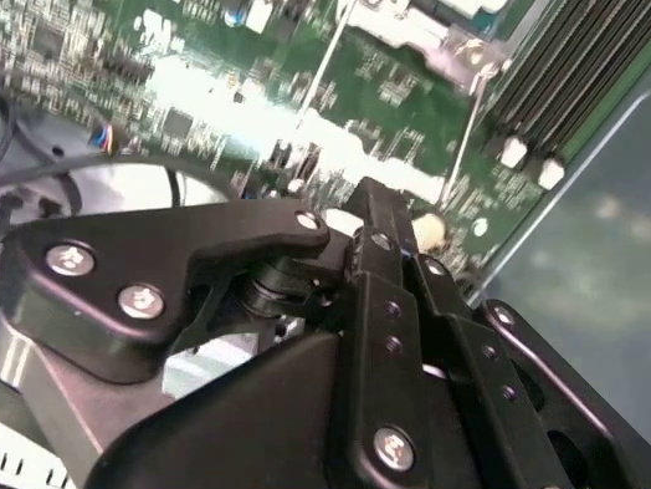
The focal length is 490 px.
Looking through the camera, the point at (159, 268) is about 8 centimetres away.
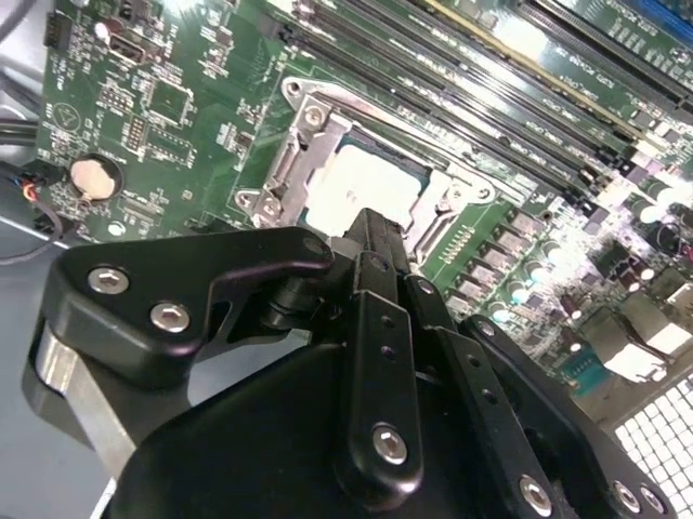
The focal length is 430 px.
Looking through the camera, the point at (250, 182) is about 20 centimetres away.
